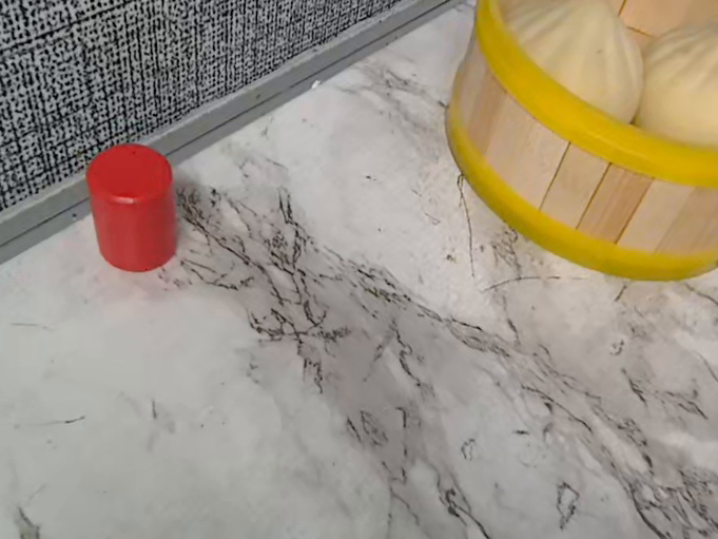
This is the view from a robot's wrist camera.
[request] Which one would leave more free room on a small plate if set down on it, the red cup or the yellow steamer basket @ (642, 206)?
[reply] the red cup
[request] If a slot were cut just big enough for the red cup to pass through lying flat, could the yellow steamer basket @ (642, 206) also pass through it?
[reply] no
